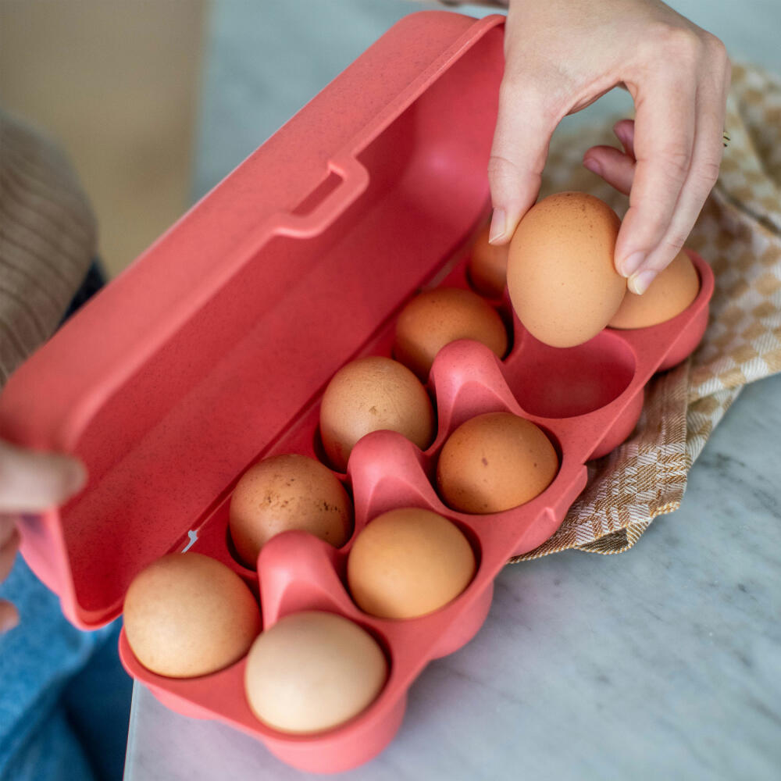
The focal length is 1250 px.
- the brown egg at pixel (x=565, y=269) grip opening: 43 millimeters.
